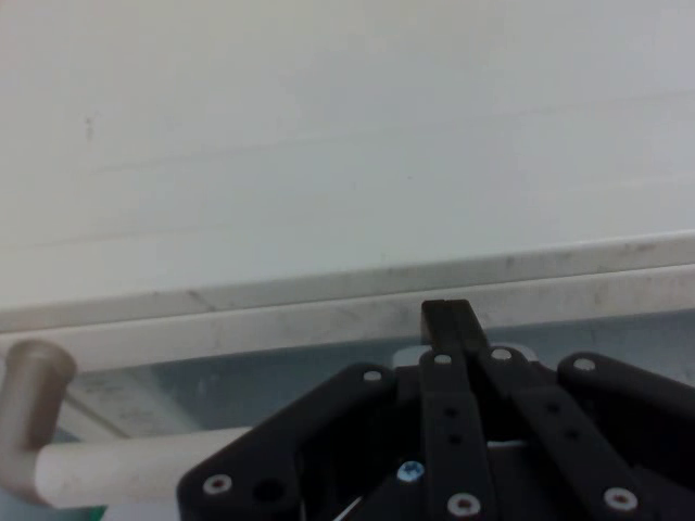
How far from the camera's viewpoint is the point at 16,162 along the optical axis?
8.73 inches

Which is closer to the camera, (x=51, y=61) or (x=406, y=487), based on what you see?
(x=406, y=487)

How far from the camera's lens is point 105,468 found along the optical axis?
18.6 centimetres

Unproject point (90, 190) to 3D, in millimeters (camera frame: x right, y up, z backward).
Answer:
(-82, 22, -211)

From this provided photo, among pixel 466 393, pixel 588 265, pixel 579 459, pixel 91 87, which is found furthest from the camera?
pixel 91 87

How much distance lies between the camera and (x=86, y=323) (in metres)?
0.20

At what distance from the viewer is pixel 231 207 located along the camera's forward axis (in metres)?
0.20

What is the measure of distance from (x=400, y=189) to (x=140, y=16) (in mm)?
133

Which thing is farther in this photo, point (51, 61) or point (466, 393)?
point (51, 61)

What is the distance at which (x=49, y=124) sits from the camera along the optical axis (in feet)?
0.75

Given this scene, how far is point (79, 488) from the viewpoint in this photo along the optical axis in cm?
18.7

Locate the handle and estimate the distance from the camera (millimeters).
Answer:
(131, 467), 185 millimeters

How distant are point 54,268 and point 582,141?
0.527ft

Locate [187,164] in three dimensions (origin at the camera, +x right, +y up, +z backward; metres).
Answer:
(-0.051, 0.031, -0.211)

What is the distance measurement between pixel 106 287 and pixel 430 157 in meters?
0.10

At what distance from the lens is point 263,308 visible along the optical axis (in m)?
0.19

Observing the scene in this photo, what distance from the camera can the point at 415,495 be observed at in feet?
0.35

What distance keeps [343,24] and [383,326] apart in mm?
111
